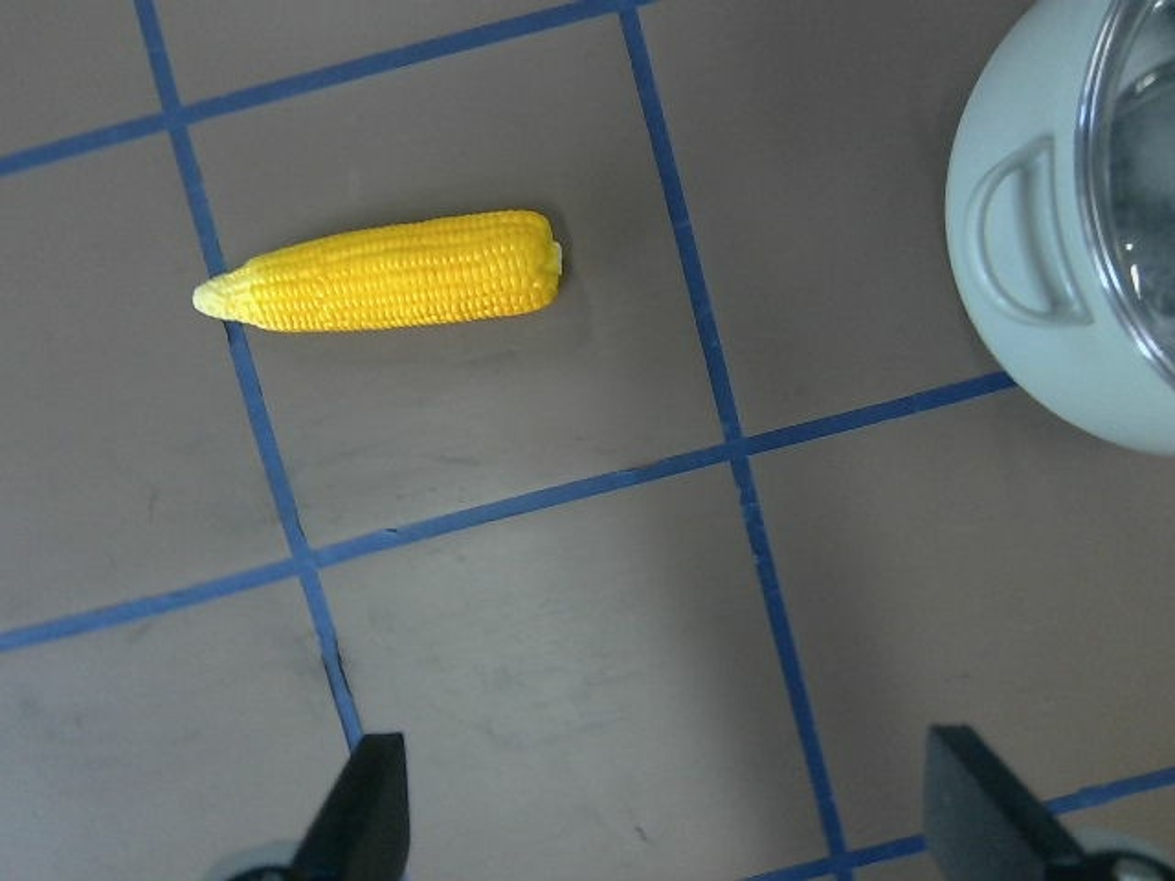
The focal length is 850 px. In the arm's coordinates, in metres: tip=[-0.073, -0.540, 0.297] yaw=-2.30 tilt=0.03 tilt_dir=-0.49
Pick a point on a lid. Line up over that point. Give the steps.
Lid: at (1124, 147)
Where the gripper would land: (620, 510)
Offset right in the picture ≈ 0.237 m
Offset up in the picture ≈ 0.179 m
Picture right, in the arm's axes = (cos(yaw), sin(yaw)) = (cos(-2.30), sin(-2.30)) = (-0.666, -0.746)
Picture up, in the arm's axes = (-sin(yaw), cos(yaw)) = (0.746, -0.666)
Move = offset right × picture right + offset up × picture up = 0.237 × (-0.666, -0.746) + 0.179 × (0.746, -0.666) = (-0.024, -0.296) m
New position = tip + move = (-0.073, -0.540) + (-0.024, -0.296) = (-0.097, -0.836) m
Length of the move = √((-0.024)² + (-0.296)²) = 0.297 m
Lined up before moving (within 0.02 m)? 0.297 ≥ 0.02, so no
